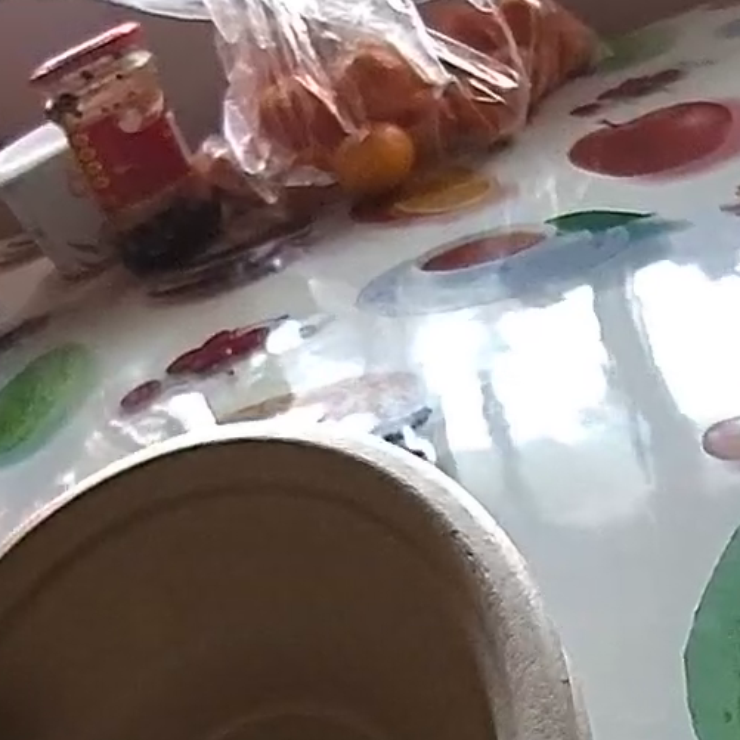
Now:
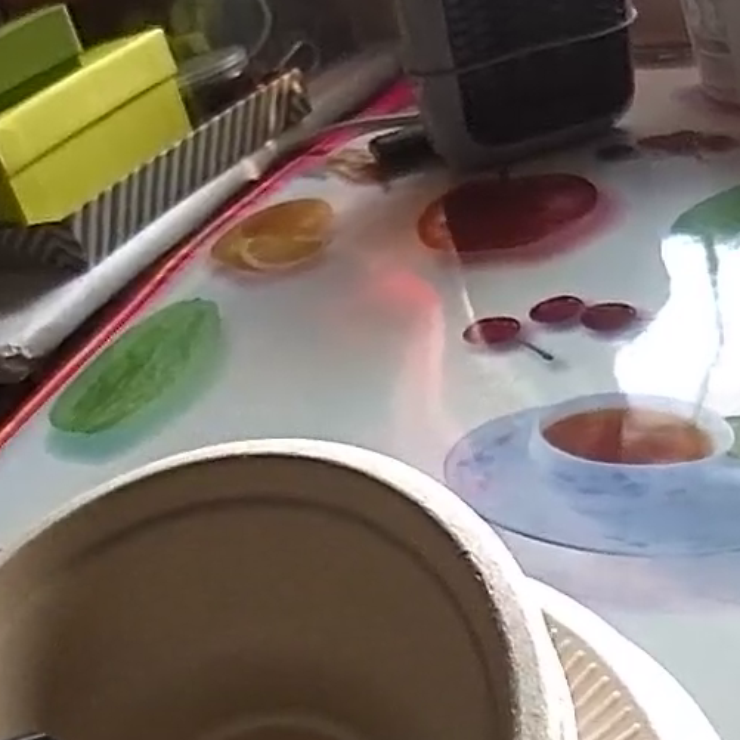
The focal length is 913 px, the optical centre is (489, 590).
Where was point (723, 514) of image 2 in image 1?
out of view
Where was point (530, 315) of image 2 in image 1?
out of view
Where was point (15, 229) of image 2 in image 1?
out of view
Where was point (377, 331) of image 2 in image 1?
out of view
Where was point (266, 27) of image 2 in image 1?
out of view
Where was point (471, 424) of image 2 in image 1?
out of view
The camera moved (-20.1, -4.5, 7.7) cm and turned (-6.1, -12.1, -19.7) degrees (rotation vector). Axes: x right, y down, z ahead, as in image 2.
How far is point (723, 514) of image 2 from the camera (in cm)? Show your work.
Same point in image 1: out of view, so can't triangulate
Estimated depth ~ 24.1 cm
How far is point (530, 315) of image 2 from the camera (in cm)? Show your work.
Same point in image 1: out of view, so can't triangulate
Estimated depth ~ 32.5 cm
